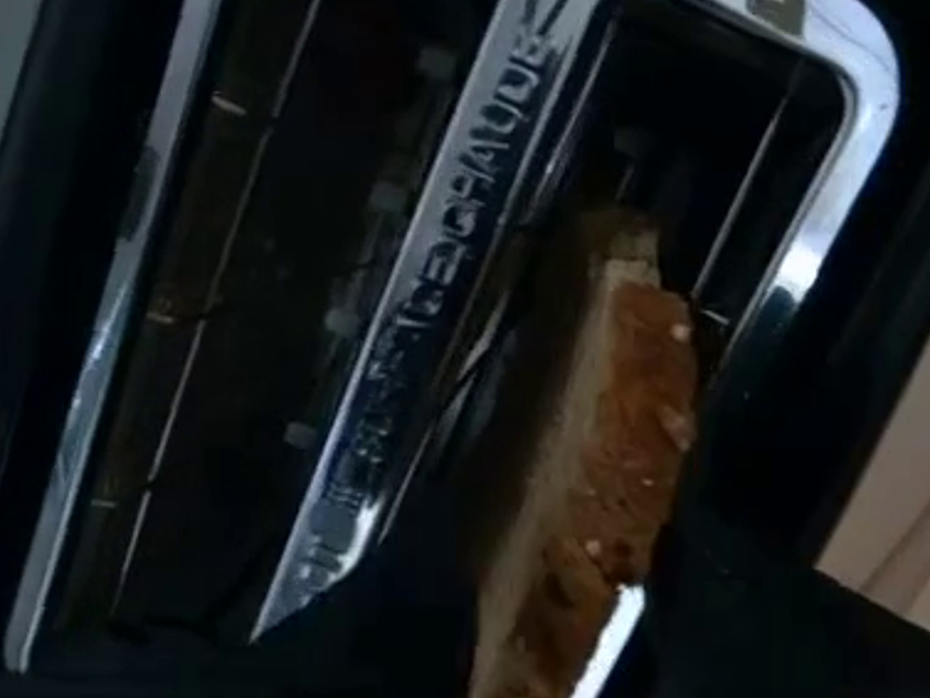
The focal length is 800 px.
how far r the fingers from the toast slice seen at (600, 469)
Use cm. about 2.8 cm
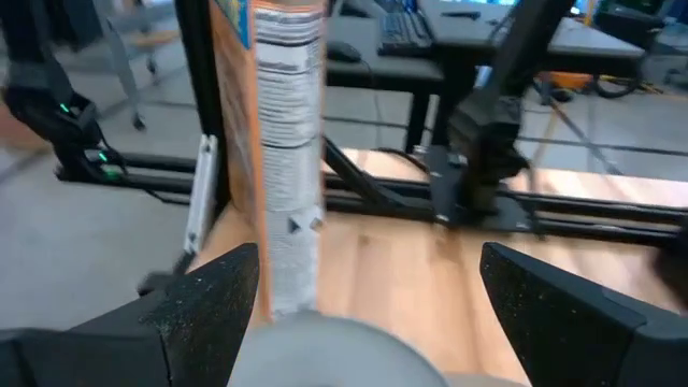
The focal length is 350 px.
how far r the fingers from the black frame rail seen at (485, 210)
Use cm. about 42.8 cm
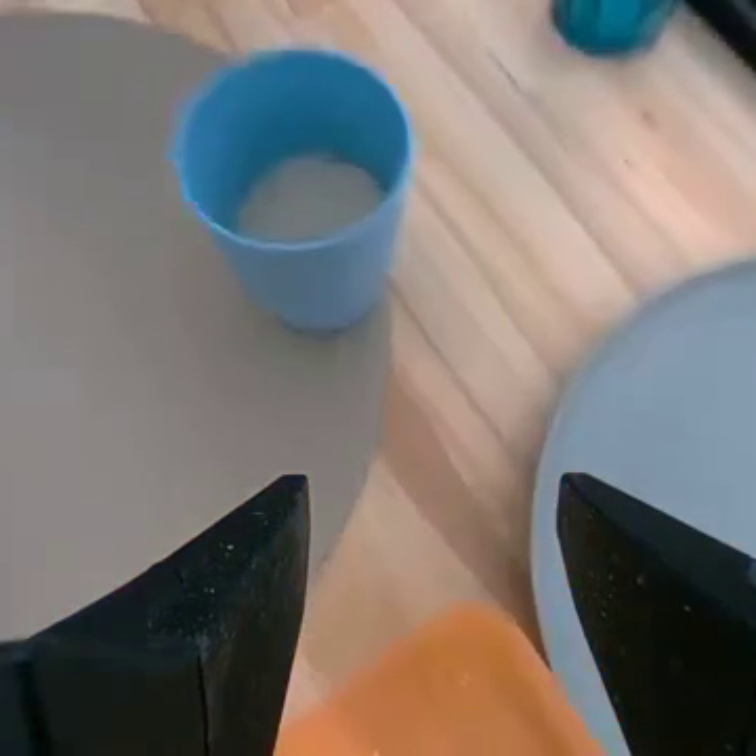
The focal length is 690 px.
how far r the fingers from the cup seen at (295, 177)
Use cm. about 26.3 cm
